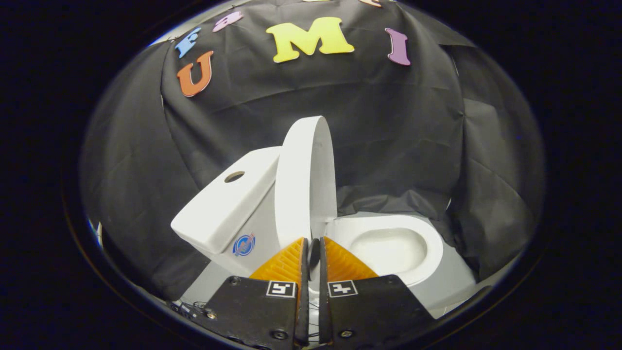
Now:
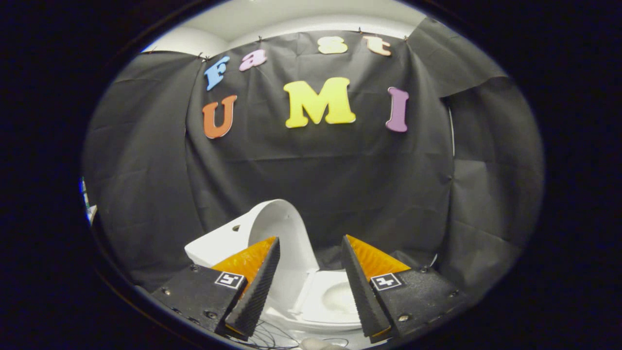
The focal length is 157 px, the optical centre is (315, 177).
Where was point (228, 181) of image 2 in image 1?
[218, 134]
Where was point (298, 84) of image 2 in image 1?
[282, 26]
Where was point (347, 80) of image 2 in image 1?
[338, 19]
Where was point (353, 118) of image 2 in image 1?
[351, 49]
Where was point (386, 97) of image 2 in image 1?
[384, 35]
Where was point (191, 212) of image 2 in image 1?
[187, 180]
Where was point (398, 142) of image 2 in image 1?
[403, 74]
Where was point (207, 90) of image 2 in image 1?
[179, 57]
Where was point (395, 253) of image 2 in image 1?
[408, 193]
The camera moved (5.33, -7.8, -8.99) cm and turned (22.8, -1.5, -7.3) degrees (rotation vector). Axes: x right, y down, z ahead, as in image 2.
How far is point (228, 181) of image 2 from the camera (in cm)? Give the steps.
In image 1: (218, 134)
Lens distortion: too large to triangulate
Depth by eye ≈ 101.0 cm
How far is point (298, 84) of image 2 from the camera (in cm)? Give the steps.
In image 1: (282, 26)
Lens distortion: too large to triangulate
Depth by eye ≈ 78.6 cm
